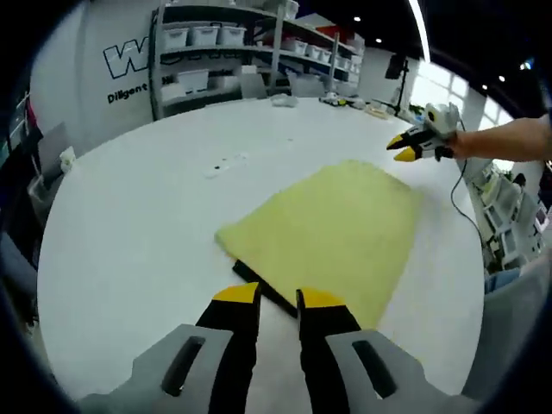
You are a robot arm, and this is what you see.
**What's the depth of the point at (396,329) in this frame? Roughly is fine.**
14 centimeters

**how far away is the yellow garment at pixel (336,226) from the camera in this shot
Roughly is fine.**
25 centimeters

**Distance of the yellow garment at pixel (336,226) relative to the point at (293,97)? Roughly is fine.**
82 centimeters

